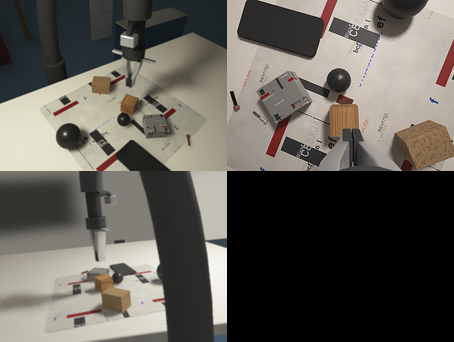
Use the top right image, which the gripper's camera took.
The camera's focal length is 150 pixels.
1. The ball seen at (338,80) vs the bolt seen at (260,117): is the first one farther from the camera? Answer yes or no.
No.
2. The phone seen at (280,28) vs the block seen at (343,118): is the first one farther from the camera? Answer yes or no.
Yes.
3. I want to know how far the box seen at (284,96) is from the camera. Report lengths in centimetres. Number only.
23.0
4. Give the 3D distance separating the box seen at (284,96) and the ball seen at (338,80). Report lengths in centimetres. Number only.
8.9
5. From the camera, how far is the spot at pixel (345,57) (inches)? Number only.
10.2
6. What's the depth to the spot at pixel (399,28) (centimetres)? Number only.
25.7
